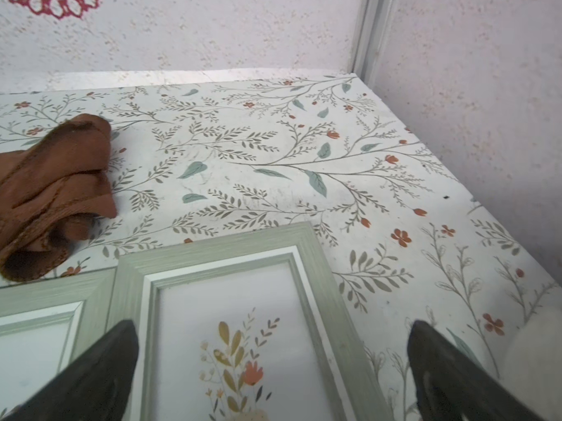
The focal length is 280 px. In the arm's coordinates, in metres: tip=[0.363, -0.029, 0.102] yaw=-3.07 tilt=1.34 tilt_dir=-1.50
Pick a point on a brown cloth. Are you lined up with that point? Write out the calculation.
Brown cloth: at (8, 207)
Spot straight below the gripper: (271, 408)
Error right in the picture ≈ -0.194 m
Error up in the picture ≈ 0.100 m
Picture right, in the arm's axes = (cos(yaw), sin(yaw)) = (cos(-3.07), sin(-3.07)) = (-0.997, -0.072)
Picture up, in the arm's axes = (-sin(yaw), cos(yaw)) = (0.072, -0.997)
Move = error right * picture right + error up * picture up = -0.194 * (-0.997, -0.072) + 0.100 * (0.072, -0.997) = (0.201, -0.086) m
Goal = tip + move = (0.363, -0.029) + (0.201, -0.086) = (0.564, -0.115) m
Distance to move = sqrt(0.201^2 + (-0.086)^2) = 0.219 m
Lined up (within 0.02 m)? 0.219 >= 0.02, so no
